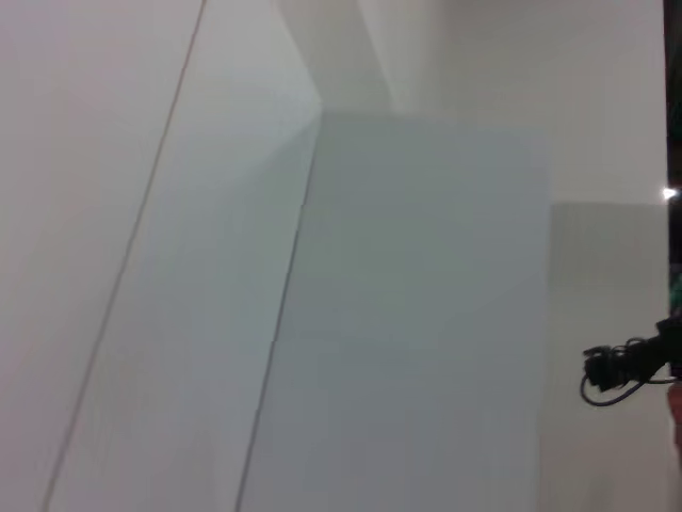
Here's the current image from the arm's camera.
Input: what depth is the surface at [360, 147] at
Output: 1.06 metres.
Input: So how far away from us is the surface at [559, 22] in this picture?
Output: 2.28 metres.
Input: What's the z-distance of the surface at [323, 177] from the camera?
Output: 1.05 metres.
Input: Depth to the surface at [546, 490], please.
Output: 1.66 metres.
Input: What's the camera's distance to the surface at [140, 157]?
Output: 0.61 metres.
